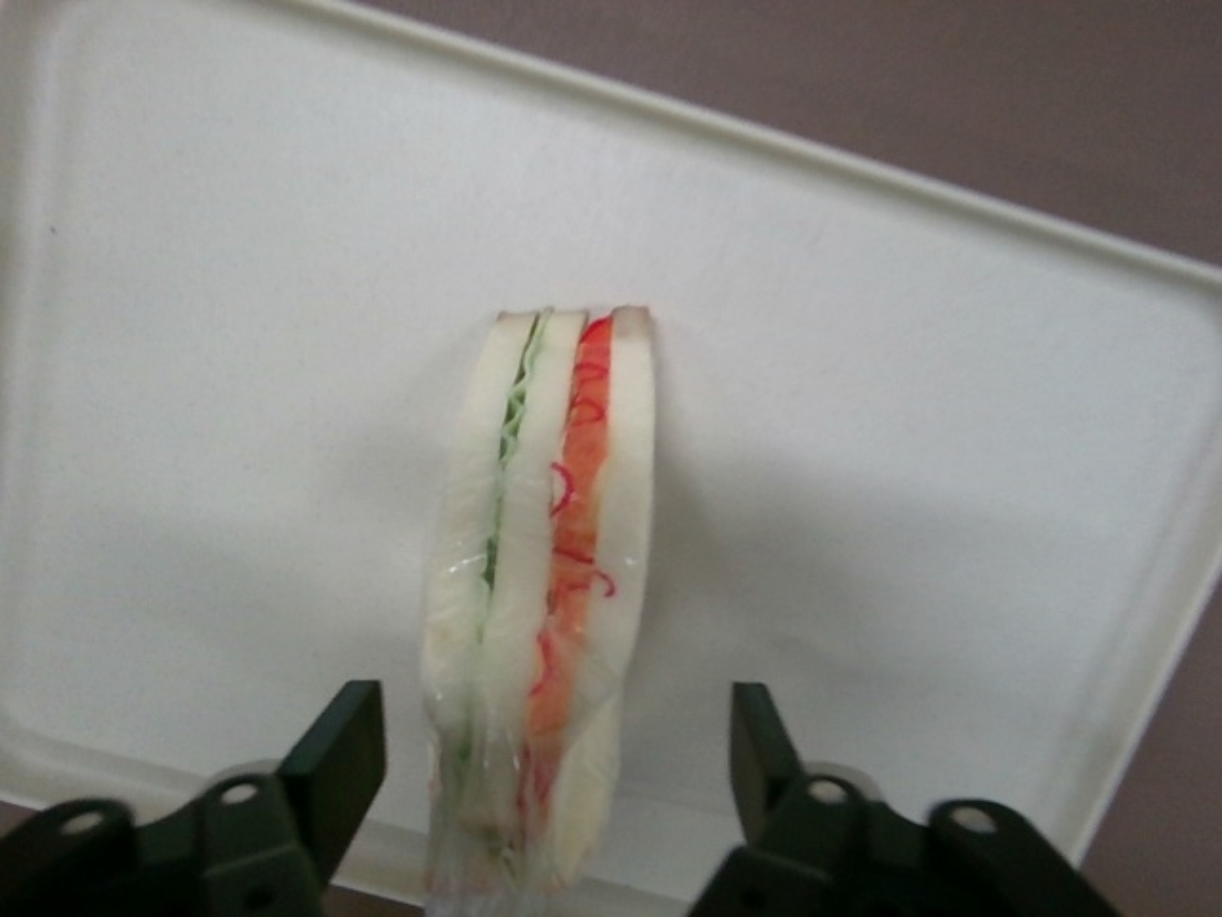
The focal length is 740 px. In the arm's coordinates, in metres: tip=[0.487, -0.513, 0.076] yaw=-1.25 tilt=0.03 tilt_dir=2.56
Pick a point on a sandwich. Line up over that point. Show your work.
Sandwich: pixel (543, 612)
Where the gripper would land: (561, 705)
Gap right in the image ≈ -0.003 m
Gap up in the image ≈ 0.021 m
Image right, in the arm's axes = (cos(yaw), sin(yaw)) = (cos(-1.25), sin(-1.25)) = (0.315, -0.949)
Image up, in the arm's axes = (-sin(yaw), cos(yaw)) = (0.949, 0.315)
Move = gap right × image right + gap up × image up = -0.003 × (0.315, -0.949) + 0.021 × (0.949, 0.315) = (0.019, 0.009) m
Goal = tip + move = (0.487, -0.513) + (0.019, 0.009) = (0.506, -0.504) m
Length of the move = √(0.019² + 0.009²) = 0.021 m
Lined up already (within 0.02 m)? 0.021 ≥ 0.02, so no
